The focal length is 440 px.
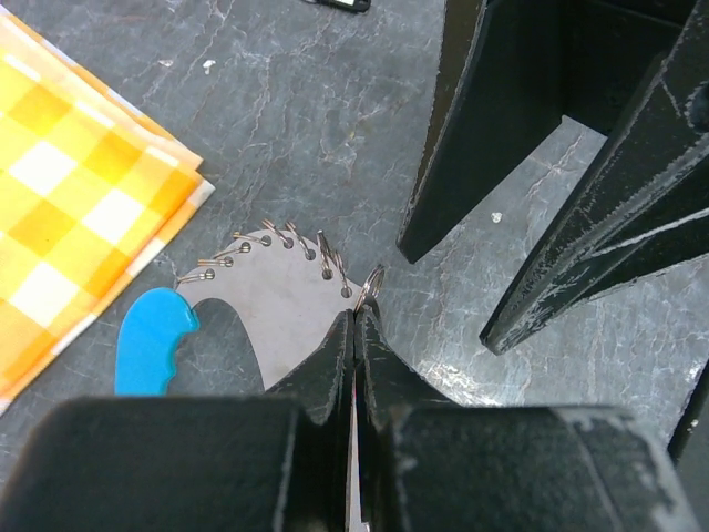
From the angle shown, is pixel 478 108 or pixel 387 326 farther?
pixel 387 326

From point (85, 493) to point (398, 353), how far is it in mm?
210

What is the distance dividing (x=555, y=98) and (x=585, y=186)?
0.213ft

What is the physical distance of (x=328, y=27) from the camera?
0.953 ft

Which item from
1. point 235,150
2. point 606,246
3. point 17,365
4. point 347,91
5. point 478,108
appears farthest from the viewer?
point 347,91

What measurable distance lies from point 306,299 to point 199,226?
110 millimetres

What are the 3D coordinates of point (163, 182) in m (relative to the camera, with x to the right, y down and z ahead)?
(-0.106, -0.046, 0.233)

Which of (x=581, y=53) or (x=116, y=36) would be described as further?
(x=116, y=36)

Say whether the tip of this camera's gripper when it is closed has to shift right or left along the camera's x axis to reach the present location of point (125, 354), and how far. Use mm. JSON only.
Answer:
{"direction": "left", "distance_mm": 100}

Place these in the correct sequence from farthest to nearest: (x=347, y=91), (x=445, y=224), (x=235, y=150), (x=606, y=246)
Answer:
(x=347, y=91) > (x=235, y=150) > (x=445, y=224) > (x=606, y=246)

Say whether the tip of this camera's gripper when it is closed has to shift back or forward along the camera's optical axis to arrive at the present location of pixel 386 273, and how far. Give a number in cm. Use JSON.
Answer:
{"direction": "forward", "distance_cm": 9.6}

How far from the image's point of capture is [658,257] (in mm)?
120

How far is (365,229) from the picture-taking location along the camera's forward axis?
0.825ft

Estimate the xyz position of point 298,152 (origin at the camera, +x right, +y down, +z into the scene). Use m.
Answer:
(-0.037, -0.069, 0.261)

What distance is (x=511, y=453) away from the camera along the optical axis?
3.1cm

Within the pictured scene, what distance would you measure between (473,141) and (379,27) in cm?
20.5

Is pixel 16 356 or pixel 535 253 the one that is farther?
pixel 16 356

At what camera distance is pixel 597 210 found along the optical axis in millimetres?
96

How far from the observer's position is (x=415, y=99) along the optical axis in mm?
282

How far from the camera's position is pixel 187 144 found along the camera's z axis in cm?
25.4

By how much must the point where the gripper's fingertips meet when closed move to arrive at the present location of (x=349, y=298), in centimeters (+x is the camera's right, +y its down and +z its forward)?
(-0.2, -0.7, 0.8)

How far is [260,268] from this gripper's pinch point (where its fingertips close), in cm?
4.5

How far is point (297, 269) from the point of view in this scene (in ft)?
0.54

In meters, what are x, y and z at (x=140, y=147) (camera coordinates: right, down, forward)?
(-0.124, -0.067, 0.241)

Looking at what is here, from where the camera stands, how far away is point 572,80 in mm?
142

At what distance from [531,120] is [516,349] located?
13.8 centimetres

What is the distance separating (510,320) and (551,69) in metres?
0.08
